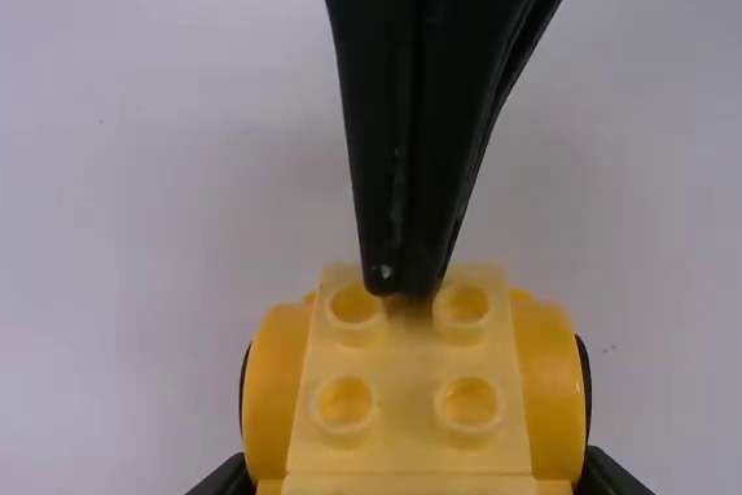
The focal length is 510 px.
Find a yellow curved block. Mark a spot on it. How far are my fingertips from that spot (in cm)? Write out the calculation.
Where the fingertips would meet: pixel (419, 478), depth ≈ 9.5 cm
Yellow curved block: pixel (544, 338), depth ≈ 8.5 cm
Forward = object depth − fingertip depth = 8.5 − 9.5 = -1.0 cm
Right of the fingertips ≈ 2.1 cm
Down from the fingertips ≈ -2.7 cm
Total distance = √(forward² + right² + down²) = √((-1.0)² + 2.1² + (-2.7)²) = 3.6 cm
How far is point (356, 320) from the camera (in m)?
0.081
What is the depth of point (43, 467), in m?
0.107
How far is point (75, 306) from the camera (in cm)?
13.3
